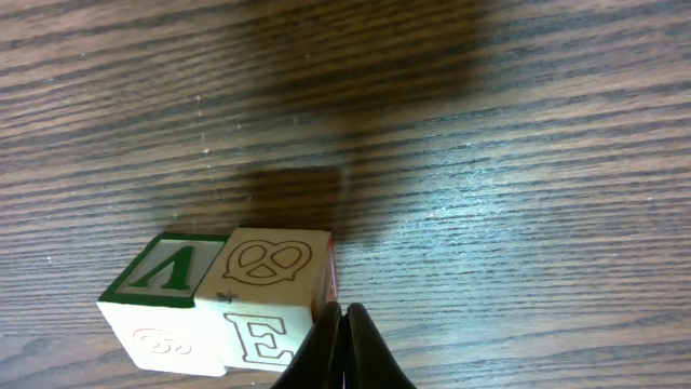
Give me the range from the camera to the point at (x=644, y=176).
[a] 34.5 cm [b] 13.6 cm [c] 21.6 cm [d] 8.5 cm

d

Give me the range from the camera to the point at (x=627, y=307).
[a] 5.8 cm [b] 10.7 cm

b

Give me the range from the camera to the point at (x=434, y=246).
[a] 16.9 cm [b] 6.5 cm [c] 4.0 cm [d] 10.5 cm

d

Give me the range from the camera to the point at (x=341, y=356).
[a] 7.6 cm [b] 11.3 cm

a

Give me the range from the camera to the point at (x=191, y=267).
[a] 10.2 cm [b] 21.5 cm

a

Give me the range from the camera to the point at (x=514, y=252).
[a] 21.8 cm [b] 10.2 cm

b

